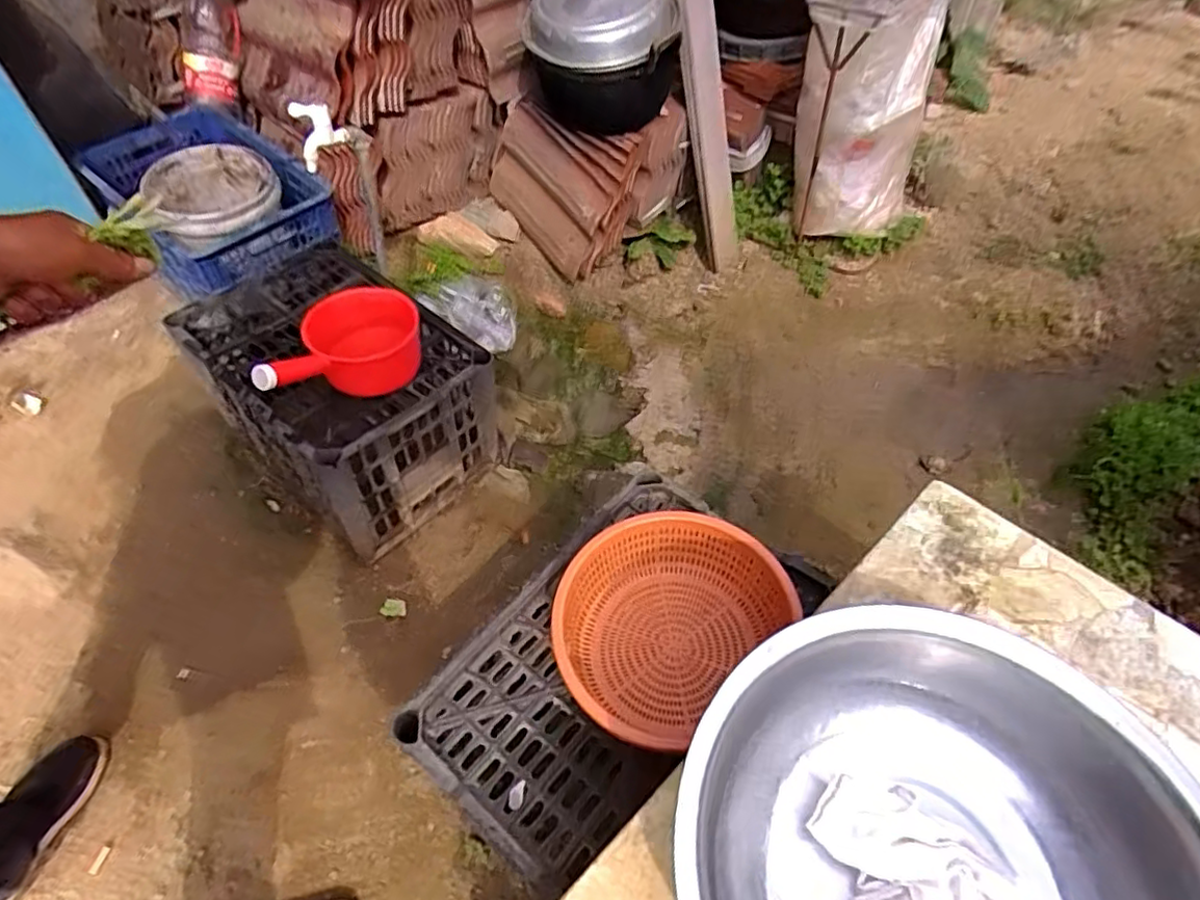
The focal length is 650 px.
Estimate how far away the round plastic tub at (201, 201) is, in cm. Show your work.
Edges: (137, 194), (281, 194)
True size ≈ 32.5 cm
Size in pixels = 281 - 137 = 144 px
Depth = focal length × true size / size in pixels = 650 × 32.5 / 144 = 146.7 cm
